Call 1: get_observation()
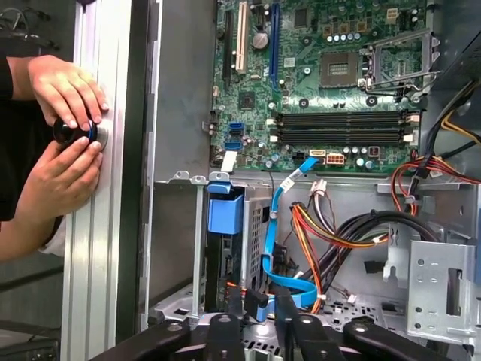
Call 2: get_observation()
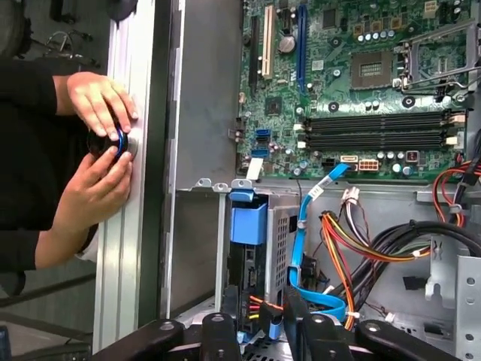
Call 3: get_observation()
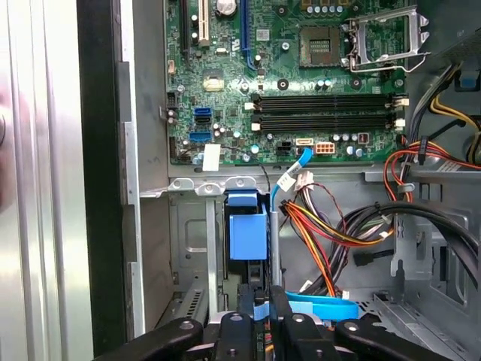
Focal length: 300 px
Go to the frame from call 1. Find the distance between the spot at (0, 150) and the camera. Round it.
25 inches
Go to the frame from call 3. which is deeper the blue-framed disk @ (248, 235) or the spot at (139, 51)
the spot at (139, 51)
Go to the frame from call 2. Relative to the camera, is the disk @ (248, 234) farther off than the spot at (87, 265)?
no
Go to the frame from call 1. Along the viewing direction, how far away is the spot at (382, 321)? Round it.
11 inches
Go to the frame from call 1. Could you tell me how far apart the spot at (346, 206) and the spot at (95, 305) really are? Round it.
16 inches
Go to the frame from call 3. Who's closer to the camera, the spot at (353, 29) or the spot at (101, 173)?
the spot at (101, 173)
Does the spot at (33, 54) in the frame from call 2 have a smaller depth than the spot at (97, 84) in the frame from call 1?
no
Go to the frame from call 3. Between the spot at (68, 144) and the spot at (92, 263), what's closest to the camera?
the spot at (92, 263)
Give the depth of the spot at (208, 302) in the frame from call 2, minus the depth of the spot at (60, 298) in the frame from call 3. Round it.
-2 inches
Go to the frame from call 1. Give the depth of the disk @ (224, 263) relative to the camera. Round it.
9 inches
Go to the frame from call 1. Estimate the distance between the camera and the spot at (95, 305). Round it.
19 inches
